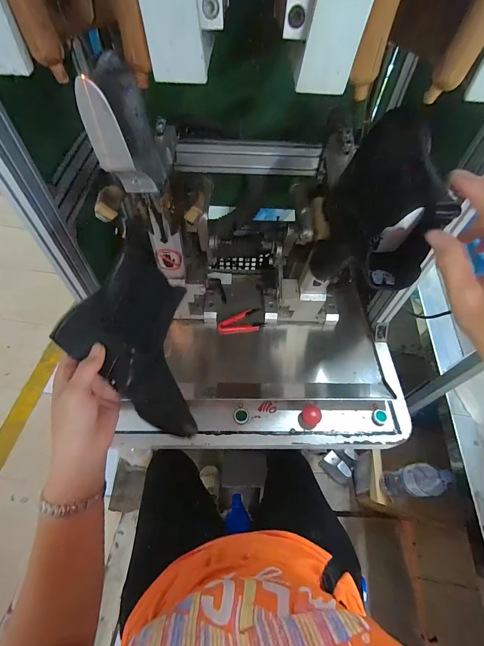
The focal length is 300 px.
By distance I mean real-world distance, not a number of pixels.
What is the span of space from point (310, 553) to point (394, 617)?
982 mm

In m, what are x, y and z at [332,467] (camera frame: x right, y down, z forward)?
(0.373, 0.596, 1.220)

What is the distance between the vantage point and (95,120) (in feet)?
0.960

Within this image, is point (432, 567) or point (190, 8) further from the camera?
point (432, 567)

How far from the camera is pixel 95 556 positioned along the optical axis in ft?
1.057

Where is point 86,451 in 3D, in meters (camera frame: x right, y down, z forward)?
(-0.150, 0.124, 0.285)

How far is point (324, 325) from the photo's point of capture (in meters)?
0.743

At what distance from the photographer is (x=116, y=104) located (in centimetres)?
30.6

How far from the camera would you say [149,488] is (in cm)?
73.6

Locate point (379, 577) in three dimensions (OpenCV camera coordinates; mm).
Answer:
(505, 937, 1086)

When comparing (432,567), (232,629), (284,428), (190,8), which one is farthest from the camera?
(432,567)

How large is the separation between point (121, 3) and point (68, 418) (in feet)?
1.139

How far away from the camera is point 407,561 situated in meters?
1.103

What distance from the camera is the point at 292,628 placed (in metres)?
0.273

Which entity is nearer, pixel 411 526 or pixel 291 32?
pixel 291 32

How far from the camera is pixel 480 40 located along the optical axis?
0.812ft

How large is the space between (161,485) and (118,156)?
2.425ft

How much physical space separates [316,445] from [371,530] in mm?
893

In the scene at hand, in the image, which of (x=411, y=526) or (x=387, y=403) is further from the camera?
(x=411, y=526)

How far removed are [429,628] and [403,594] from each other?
109 mm

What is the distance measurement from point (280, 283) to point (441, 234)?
41.1 centimetres

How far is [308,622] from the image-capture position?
27.3 cm

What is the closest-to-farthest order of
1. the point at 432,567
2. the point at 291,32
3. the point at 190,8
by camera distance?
the point at 190,8 < the point at 291,32 < the point at 432,567
